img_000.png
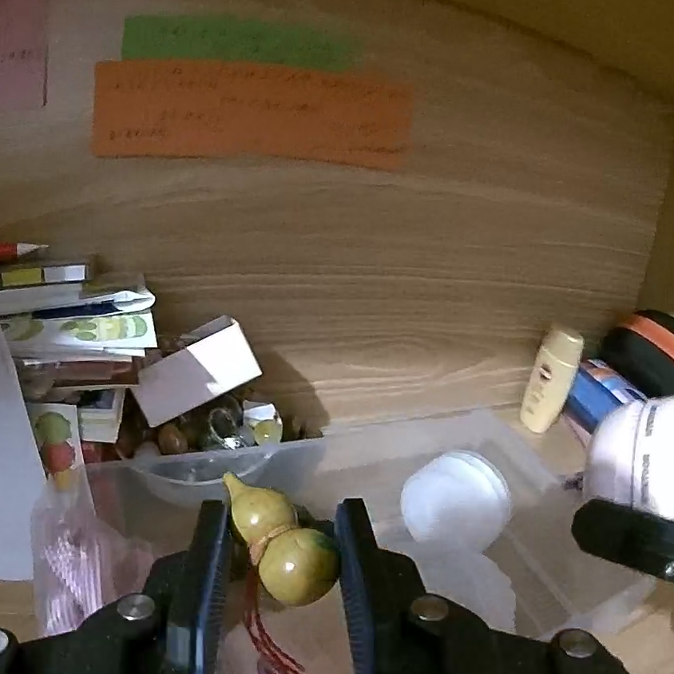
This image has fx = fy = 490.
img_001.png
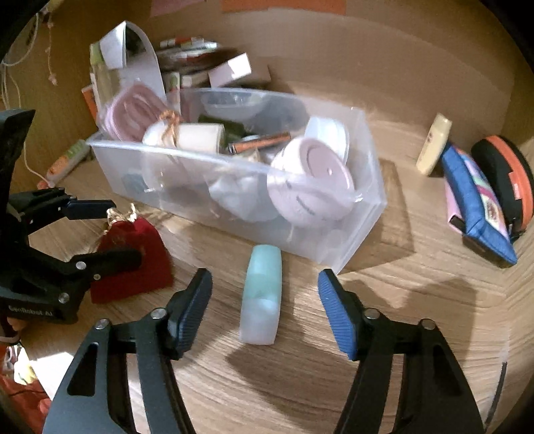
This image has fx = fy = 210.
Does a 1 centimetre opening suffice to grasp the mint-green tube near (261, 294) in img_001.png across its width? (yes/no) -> No.
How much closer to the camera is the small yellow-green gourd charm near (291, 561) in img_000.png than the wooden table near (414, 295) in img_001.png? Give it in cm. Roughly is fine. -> 3 centimetres.
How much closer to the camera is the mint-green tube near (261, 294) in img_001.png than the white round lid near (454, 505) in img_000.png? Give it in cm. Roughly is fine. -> 14 centimetres.
